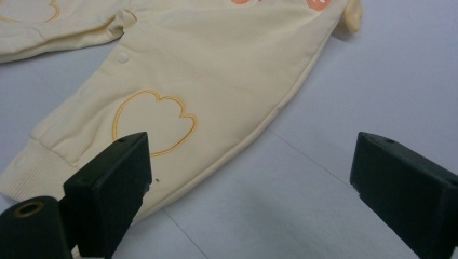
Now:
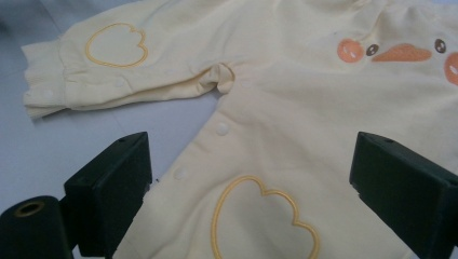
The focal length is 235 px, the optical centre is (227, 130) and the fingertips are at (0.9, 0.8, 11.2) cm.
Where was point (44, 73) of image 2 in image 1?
out of view
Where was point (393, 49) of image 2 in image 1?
out of view
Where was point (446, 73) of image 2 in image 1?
[308, 2]
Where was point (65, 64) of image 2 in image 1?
out of view
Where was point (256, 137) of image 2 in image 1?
[152, 61]
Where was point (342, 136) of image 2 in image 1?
[226, 54]
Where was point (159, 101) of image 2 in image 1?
[73, 50]
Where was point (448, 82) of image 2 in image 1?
[308, 7]
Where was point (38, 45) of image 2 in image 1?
out of view
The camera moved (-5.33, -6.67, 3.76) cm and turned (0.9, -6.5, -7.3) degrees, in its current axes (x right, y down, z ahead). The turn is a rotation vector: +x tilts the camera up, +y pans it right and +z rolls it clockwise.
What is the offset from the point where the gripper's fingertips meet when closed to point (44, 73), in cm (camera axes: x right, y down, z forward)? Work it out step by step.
In image 1: out of view, so can't triangulate
Depth ≈ 20.0 cm
Right of the camera ≈ -15.8 cm
Down from the camera ≈ -4.8 cm
From the fingertips = (right, down, depth) - fingertips = (-15.8, -4.8, 20.0) - (0.9, 0.8, 11.2) = (-16.7, -5.6, 8.8) cm
Between the fingers? no
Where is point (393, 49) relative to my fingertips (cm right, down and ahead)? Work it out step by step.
In image 1: out of view, so can't triangulate
Depth ≈ 20.7 cm
Right of the camera ≈ 14.8 cm
Down from the camera ≈ -7.2 cm
From the fingertips = (right, down, depth) - fingertips = (14.8, -7.2, 20.7) - (0.9, 0.8, 11.2) = (13.9, -8.0, 9.5) cm
Between the fingers? no
